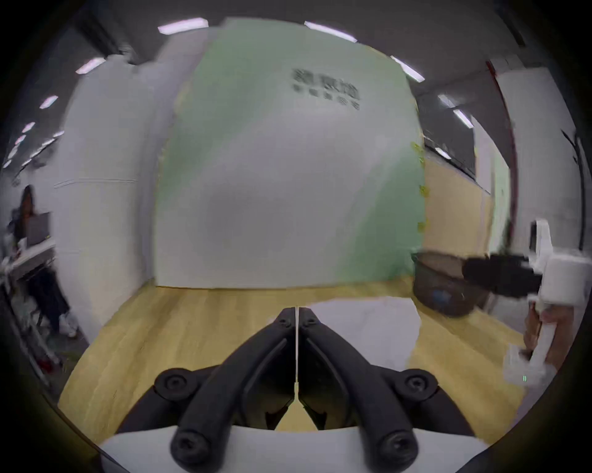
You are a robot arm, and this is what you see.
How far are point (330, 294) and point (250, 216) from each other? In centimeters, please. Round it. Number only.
36
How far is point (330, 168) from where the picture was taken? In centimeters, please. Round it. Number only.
57
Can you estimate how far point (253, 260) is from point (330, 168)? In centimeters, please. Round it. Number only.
40
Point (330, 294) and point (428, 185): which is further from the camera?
point (428, 185)
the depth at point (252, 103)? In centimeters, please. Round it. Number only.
47
